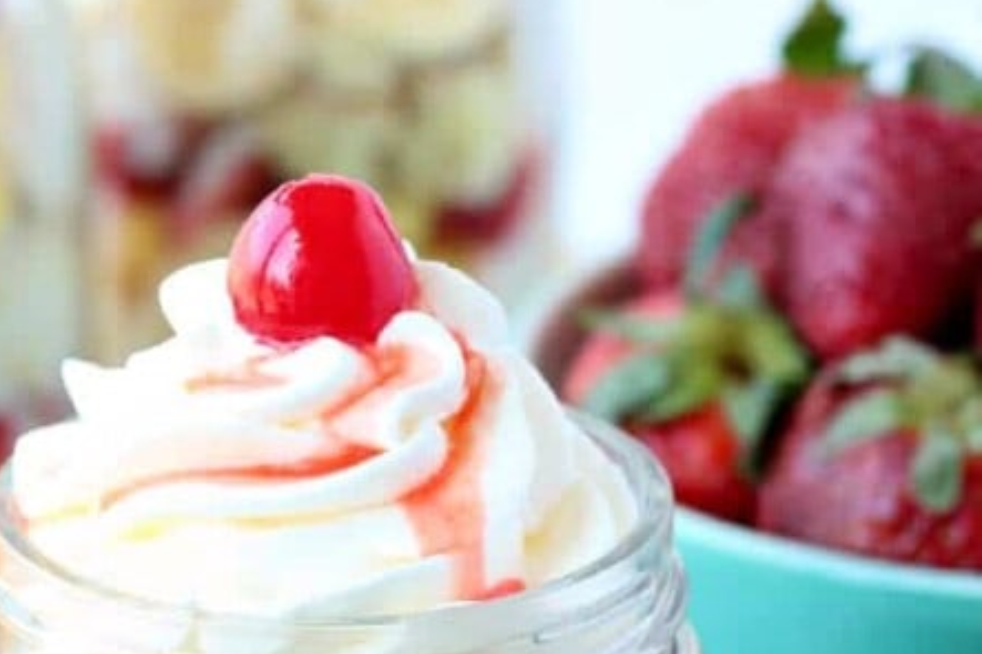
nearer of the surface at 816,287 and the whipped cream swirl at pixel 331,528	The whipped cream swirl at pixel 331,528.
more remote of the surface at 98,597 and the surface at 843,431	The surface at 843,431.
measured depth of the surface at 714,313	65.2 cm.
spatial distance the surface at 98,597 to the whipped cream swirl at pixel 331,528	2.3 cm.
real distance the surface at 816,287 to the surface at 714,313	1.5 cm.
